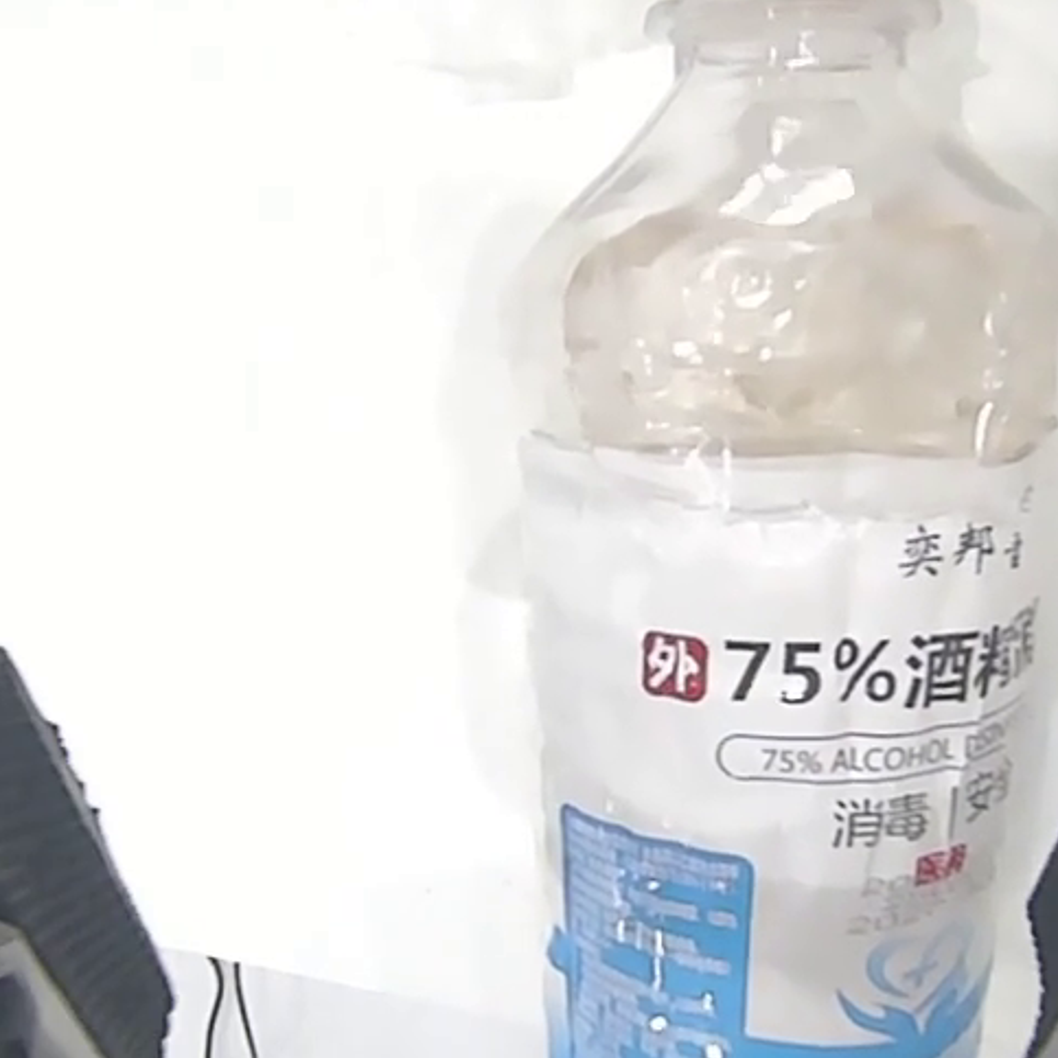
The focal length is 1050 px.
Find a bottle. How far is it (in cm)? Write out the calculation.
Pixel: (798, 399)
Opposite edges: (524, 505), (1036, 528)
Apparent size = sqrt((1036 - 524)^2 + (528 - 505)^2) = 513 px
Physical size ≈ 5.2 cm
Depth = focal length * physical size / apparent size = 1050 * 5.2 / 513 = 10.6 cm
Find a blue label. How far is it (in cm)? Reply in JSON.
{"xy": [653, 953], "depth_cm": 11.7}
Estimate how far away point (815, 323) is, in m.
0.097
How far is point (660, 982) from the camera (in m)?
0.118
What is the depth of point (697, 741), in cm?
10.7
